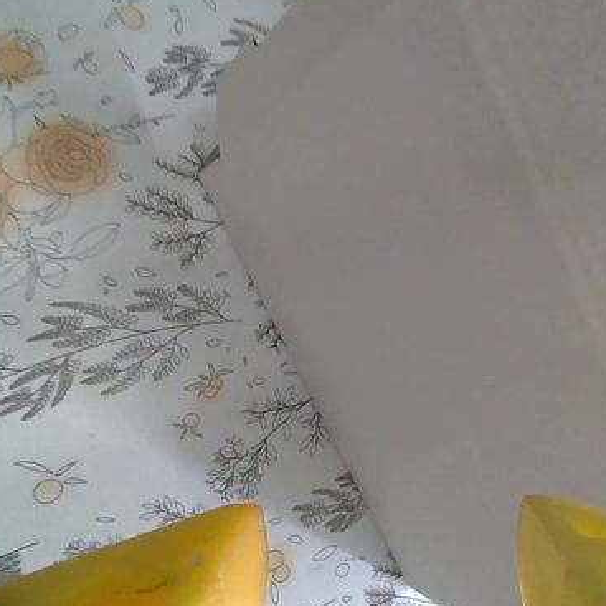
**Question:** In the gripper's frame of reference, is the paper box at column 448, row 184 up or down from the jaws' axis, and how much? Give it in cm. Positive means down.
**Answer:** -2.9

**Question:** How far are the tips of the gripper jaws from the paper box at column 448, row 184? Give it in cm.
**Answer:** 8.7

